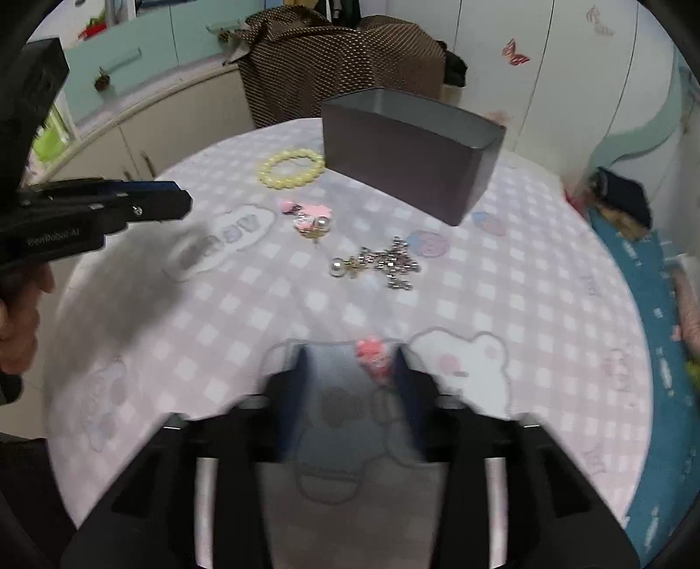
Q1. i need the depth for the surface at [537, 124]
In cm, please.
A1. 83.9 cm

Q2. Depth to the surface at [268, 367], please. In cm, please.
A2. 13.2 cm

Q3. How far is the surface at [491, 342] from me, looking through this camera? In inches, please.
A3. 5.5 in

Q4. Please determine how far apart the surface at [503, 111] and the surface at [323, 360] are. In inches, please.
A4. 52.9 in

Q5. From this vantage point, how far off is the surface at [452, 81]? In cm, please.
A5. 81.0 cm

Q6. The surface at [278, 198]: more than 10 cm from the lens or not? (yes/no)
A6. Yes

